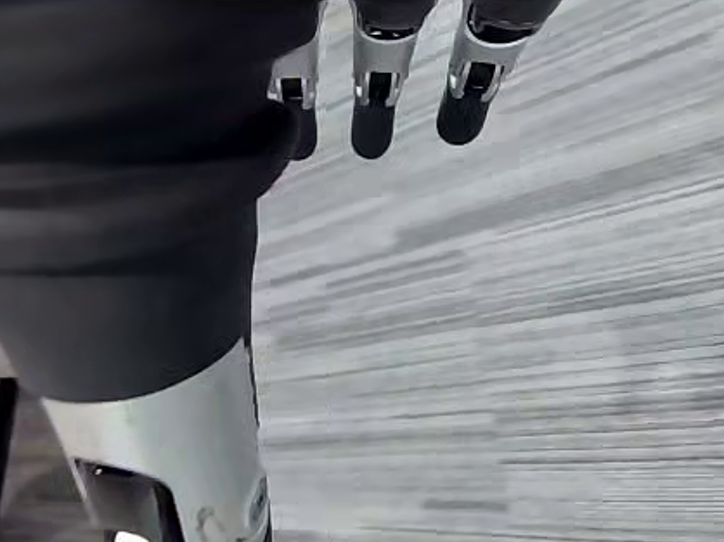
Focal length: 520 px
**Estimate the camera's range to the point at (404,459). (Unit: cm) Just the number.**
63.9

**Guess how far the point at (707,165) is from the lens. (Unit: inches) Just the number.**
21.2

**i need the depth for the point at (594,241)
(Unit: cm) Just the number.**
57.7

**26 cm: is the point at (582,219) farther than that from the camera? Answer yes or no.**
Yes

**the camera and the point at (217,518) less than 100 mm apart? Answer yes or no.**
Yes

